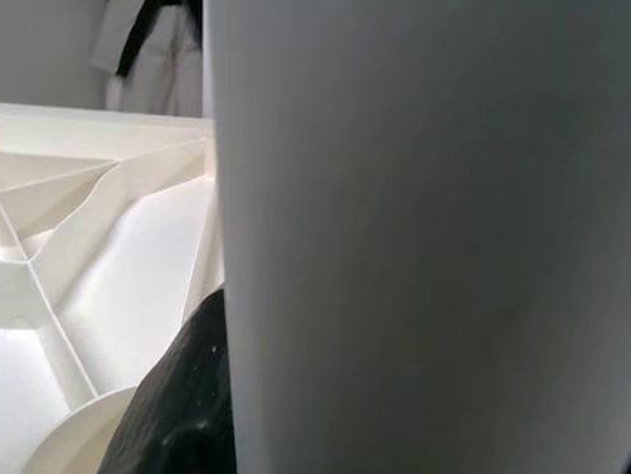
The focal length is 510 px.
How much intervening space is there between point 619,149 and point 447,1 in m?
0.02

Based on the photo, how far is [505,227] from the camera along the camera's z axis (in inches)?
1.83

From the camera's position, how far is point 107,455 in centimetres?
6.2

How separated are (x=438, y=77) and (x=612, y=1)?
15mm

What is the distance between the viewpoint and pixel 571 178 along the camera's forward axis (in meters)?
0.04

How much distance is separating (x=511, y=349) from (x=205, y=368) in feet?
0.12

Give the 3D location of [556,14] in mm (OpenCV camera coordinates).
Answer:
(19, -18, 40)

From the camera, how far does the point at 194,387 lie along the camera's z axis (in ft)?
0.20

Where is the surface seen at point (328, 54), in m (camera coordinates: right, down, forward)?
(0.001, -0.016, 0.045)

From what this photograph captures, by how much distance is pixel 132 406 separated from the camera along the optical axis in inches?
2.60

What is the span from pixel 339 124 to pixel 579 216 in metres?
0.02

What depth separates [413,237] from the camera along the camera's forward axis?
0.158 feet

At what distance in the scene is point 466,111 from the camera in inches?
1.69

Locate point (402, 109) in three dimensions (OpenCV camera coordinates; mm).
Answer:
(8, -11, 44)

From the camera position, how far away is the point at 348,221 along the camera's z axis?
4.9 cm

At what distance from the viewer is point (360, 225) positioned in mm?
49

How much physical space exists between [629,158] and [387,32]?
2.4cm

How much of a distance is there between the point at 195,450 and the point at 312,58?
0.04 m
